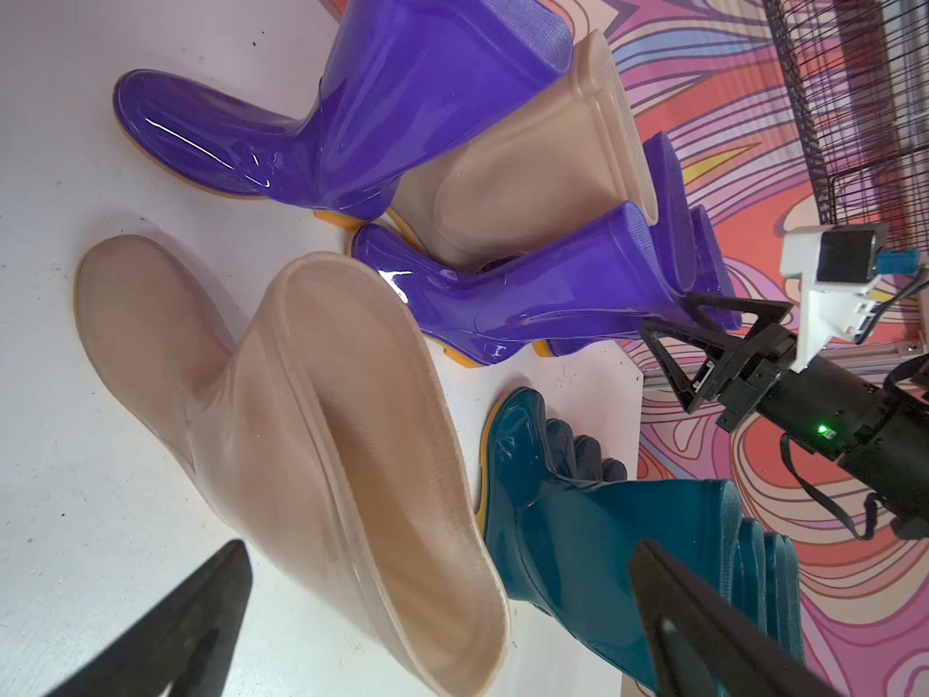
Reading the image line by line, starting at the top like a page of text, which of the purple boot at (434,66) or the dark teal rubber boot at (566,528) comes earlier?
The purple boot.
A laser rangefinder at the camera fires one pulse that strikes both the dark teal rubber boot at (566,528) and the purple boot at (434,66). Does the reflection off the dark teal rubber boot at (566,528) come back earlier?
No.
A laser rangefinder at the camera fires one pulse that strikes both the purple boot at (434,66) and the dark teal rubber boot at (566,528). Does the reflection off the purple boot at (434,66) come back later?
No.
